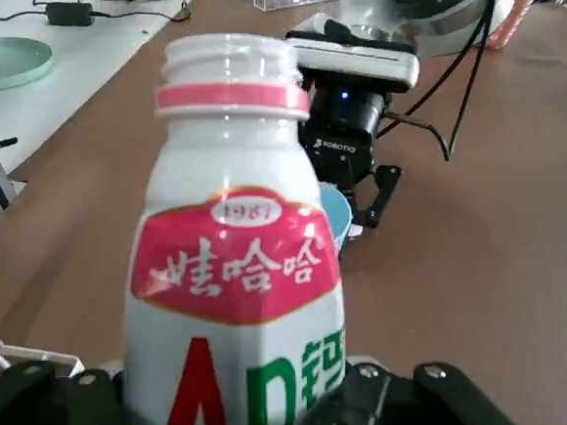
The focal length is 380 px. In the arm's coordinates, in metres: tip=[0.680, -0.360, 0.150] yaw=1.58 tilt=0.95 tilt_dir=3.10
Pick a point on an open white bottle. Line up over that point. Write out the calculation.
Open white bottle: pixel (237, 262)
Where the gripper would land: (257, 332)
Gap right in the picture ≈ -0.004 m
Gap up in the picture ≈ -0.029 m (measured in the arm's xy plane; from this camera angle, the point appears above the landing spot)
Picture right, in the arm's axes = (cos(yaw), sin(yaw)) = (cos(1.58), sin(1.58)) = (-0.009, 1.000)
Picture up, in the arm's axes = (-sin(yaw), cos(yaw)) = (-1.000, -0.009)
Move = gap right × picture right + gap up × picture up = -0.004 × (-0.009, 1.000) + (-0.029) × (-1.000, -0.009) = (0.029, -0.004) m
New position = tip + move = (0.680, -0.360) + (0.029, -0.004) = (0.709, -0.364) m
Length of the move = √(0.029² + (-0.004)²) = 0.029 m
Lined up to begin with (within 0.02 m)? 0.029 ≥ 0.02, so no
